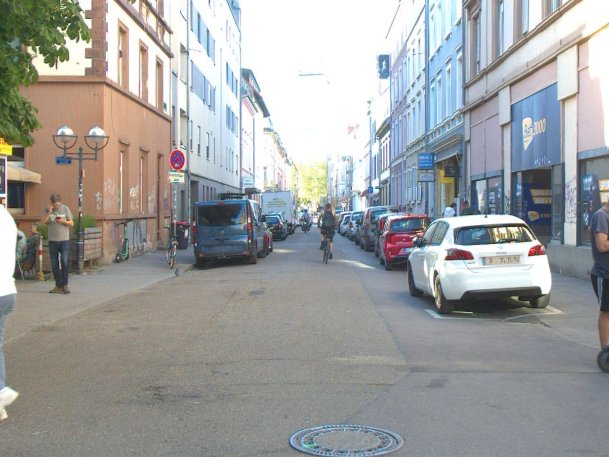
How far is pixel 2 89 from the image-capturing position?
1155cm

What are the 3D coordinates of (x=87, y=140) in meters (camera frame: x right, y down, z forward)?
(-6.23, -2.42, 23.13)

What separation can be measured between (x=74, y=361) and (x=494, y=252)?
648 cm

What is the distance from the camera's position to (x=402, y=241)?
22.4 m

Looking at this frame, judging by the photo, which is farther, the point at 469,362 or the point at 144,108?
the point at 144,108

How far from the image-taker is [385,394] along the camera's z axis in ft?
22.6

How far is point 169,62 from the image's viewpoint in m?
33.1

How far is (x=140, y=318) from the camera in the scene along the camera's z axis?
37.8 ft

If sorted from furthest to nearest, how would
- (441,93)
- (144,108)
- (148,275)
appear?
1. (441,93)
2. (144,108)
3. (148,275)

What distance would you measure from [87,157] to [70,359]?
1533cm

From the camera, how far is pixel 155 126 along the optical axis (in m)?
30.1

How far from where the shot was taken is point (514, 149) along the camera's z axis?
22.5 meters

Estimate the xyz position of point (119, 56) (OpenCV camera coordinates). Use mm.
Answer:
(-5675, -5038, 24597)

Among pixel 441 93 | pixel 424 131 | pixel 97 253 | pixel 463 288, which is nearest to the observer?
pixel 463 288

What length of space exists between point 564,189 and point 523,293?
21.9 feet

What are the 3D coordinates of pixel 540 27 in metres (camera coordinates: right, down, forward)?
(5.96, -4.84, 19.81)

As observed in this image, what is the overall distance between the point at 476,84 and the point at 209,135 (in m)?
21.4

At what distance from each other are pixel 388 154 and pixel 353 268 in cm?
4286

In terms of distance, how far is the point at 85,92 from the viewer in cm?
2305

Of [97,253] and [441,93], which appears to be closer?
[97,253]

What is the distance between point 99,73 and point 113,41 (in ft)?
4.89

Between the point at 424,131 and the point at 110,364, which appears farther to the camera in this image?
the point at 424,131

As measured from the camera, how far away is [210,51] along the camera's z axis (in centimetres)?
4608
